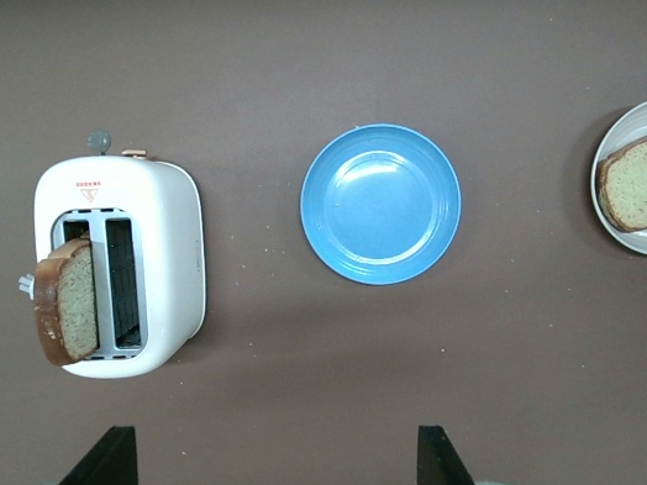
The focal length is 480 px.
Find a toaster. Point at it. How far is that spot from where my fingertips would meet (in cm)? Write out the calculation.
Where the fingertips would meet: at (279, 436), depth ≈ 16.4 cm
Toaster: at (136, 204), depth ≈ 45.7 cm
Ahead = object depth - fingertip depth = 45.7 - 16.4 = 29.3 cm
Right of the fingertips ≈ -15.5 cm
Down from the fingertips ≈ -11.2 cm
Straight-line distance = √(ahead² + right² + down²) = √(29.3² + (-15.5)² + (-11.2)²) = 35.0 cm
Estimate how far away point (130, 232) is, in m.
0.501
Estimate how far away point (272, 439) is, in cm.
65.3
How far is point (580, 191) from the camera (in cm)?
61.3
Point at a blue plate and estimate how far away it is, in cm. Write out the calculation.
Pixel: (380, 201)
Edge pixels: (324, 261), (437, 147)
Size in pixels = √((437 - 324)² + (261 - 147)²) = 161 px
Real size ≈ 19.7 cm
Depth = focal length · real size / size in pixels = 480 · 19.7 / 161 = 58.7 cm
